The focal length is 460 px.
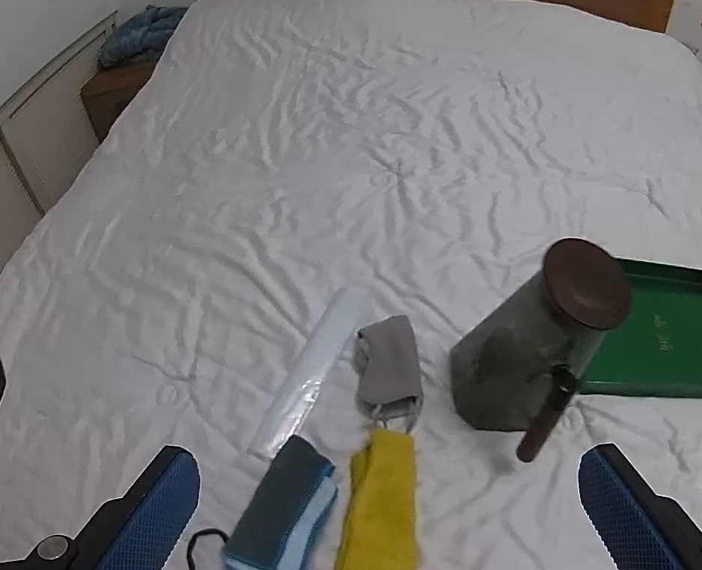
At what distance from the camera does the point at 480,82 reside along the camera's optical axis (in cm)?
105.4

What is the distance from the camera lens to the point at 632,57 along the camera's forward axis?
1099 millimetres

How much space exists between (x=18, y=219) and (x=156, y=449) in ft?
3.169

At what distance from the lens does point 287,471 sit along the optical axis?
0.446 metres

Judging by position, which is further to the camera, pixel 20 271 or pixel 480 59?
pixel 480 59

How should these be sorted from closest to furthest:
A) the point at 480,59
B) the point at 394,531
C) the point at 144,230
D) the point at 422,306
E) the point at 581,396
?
the point at 394,531 < the point at 581,396 < the point at 422,306 < the point at 144,230 < the point at 480,59

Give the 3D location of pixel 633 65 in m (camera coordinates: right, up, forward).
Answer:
(0.816, 0.673, 1.087)

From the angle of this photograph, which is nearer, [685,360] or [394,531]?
[394,531]

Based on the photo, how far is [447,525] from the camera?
42.8cm

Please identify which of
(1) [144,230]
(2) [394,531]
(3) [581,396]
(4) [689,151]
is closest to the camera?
(2) [394,531]

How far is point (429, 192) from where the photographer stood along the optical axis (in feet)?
2.564

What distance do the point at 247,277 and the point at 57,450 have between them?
1.198 feet

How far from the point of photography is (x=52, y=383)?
1.782 feet

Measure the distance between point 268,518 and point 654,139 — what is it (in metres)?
1.141

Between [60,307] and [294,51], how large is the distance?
0.877m

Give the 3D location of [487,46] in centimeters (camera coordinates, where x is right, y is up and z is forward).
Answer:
(36.2, 66.8, 113.4)

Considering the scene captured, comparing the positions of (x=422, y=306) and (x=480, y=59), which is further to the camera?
(x=480, y=59)

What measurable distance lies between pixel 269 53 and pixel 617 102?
93.7cm

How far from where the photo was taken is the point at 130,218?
770mm

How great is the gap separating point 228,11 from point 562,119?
3.488 feet

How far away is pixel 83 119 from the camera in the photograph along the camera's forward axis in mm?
1269

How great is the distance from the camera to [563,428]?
19.23 inches

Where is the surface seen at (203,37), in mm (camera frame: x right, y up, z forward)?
(-457, 748, 1217)
